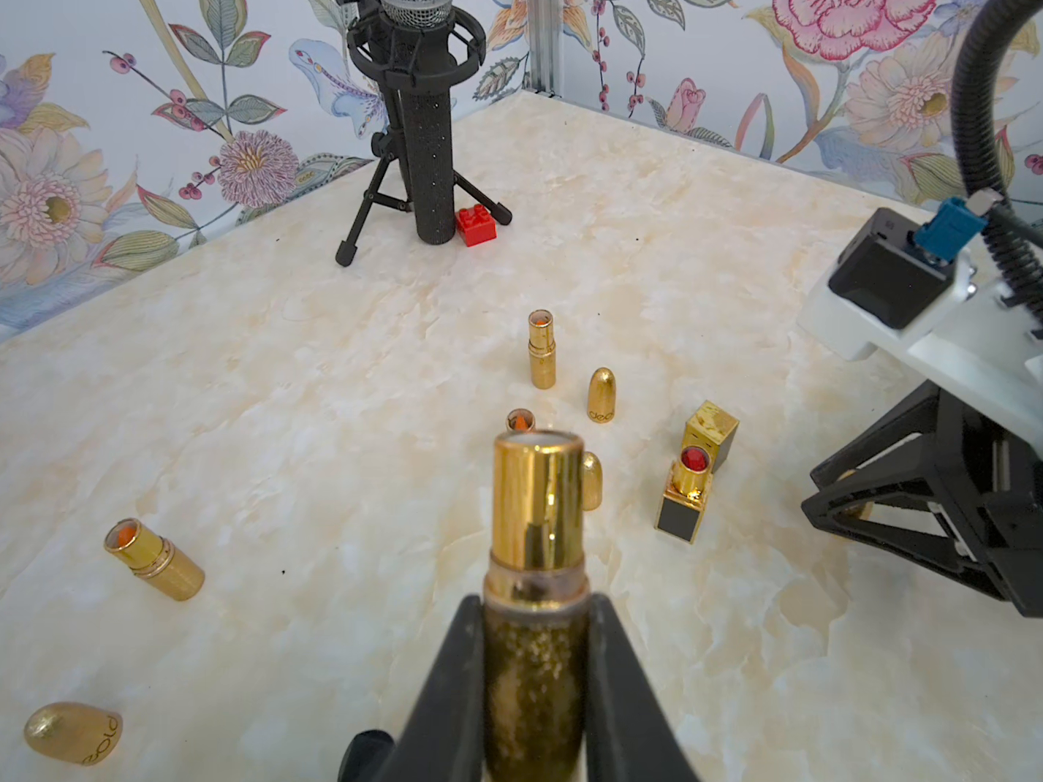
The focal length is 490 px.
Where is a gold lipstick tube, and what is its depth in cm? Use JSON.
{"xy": [537, 579], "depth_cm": 8.2}
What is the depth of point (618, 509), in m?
0.300
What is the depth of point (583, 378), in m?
0.371
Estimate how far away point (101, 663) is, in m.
0.257
